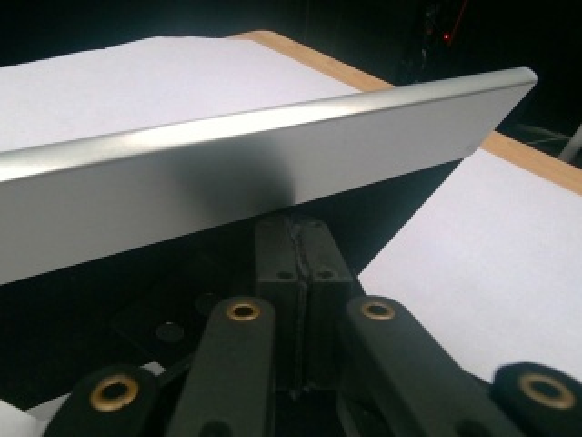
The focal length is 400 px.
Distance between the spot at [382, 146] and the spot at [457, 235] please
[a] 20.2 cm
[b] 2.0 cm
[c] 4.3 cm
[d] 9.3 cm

a

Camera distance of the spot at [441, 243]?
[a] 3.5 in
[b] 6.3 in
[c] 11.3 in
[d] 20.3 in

c

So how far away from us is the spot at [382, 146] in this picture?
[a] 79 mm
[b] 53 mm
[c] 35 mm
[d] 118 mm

d

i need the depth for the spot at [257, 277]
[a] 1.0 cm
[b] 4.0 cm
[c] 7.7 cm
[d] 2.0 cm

c

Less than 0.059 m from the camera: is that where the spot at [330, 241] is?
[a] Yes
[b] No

b

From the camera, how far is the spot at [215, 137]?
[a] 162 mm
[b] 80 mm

b

